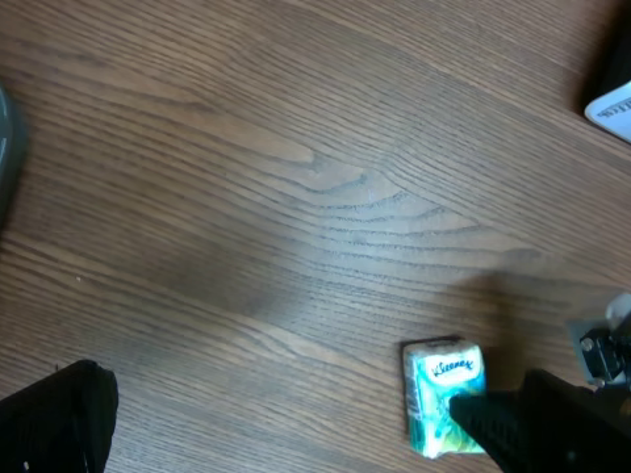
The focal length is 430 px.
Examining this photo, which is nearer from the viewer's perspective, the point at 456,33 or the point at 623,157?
the point at 456,33

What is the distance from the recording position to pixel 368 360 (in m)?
0.31

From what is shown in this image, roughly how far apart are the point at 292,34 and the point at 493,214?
19.1 centimetres

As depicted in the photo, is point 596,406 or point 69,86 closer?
point 596,406

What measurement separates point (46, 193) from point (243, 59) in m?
0.15

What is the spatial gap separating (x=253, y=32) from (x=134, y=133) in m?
0.10

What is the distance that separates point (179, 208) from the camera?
0.28 meters

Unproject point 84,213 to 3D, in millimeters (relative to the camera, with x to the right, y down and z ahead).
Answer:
(-149, -15, 273)

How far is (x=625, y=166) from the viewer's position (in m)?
0.33

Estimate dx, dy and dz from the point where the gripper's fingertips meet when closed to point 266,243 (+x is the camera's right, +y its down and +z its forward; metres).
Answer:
(-0.032, -0.029, 0.196)

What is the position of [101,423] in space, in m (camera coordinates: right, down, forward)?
(-0.048, 0.042, 0.095)

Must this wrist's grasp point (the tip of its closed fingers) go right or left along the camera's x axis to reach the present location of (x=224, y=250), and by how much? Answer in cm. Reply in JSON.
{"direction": "left", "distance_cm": 6.0}

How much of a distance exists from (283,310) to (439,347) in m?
0.11

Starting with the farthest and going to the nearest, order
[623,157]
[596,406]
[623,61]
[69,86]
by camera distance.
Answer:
[623,157] > [623,61] > [69,86] > [596,406]

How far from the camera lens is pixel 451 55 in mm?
303

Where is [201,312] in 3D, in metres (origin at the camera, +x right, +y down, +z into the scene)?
(-0.077, 0.051, 0.287)

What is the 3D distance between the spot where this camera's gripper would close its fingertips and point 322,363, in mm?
214

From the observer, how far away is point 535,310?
324mm

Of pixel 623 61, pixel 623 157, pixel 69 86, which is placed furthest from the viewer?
pixel 623 157

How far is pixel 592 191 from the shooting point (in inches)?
12.80

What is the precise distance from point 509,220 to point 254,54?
21.6 centimetres

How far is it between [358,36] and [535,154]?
15.6 centimetres

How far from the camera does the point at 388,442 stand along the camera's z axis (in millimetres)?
312

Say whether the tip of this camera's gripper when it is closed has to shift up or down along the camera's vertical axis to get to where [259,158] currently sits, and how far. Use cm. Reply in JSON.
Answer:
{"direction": "up", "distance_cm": 8.7}

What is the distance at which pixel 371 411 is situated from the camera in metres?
0.31

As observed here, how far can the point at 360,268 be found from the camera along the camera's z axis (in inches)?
11.88

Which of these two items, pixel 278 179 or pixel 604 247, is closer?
pixel 278 179
